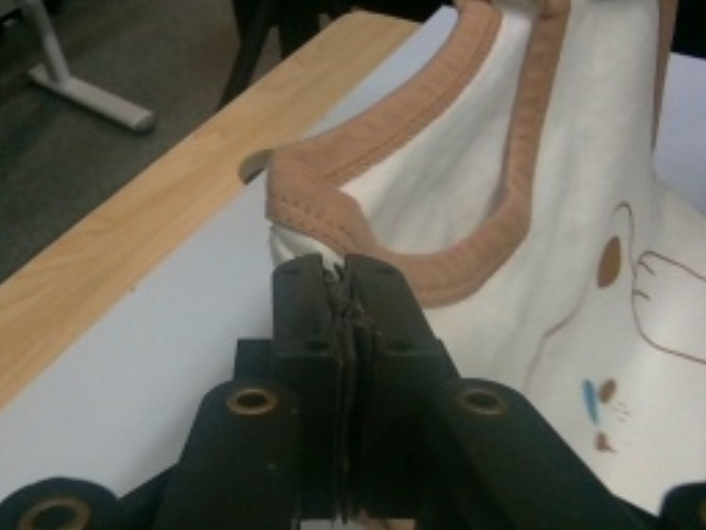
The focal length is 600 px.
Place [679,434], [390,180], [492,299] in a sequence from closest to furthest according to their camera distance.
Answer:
[390,180]
[492,299]
[679,434]

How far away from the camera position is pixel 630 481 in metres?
0.259

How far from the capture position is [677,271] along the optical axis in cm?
30.7

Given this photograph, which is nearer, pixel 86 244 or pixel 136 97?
pixel 86 244

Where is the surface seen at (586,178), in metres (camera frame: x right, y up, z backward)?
(0.075, 0.028, -0.209)

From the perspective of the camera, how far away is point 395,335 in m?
0.085

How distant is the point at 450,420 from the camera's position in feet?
0.228

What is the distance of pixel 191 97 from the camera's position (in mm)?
1660

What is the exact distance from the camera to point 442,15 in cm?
56.2

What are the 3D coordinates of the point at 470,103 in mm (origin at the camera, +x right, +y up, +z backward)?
(31, 44, -169)

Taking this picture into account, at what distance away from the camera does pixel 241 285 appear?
1.121 ft

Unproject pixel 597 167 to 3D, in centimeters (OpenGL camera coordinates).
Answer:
(7.9, 3.2, -21.0)

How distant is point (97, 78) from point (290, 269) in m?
1.880

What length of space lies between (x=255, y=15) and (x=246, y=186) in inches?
47.76

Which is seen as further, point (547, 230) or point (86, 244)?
point (86, 244)

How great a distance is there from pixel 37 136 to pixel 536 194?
1.686m

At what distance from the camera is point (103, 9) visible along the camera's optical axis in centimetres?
204.9

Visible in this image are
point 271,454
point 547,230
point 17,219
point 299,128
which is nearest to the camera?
point 271,454

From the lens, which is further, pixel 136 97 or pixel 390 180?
pixel 136 97

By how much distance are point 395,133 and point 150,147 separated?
1.502 metres

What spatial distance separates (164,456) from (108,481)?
27 mm

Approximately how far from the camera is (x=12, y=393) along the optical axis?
0.317m

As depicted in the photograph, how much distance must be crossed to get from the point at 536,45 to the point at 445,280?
7.8 centimetres
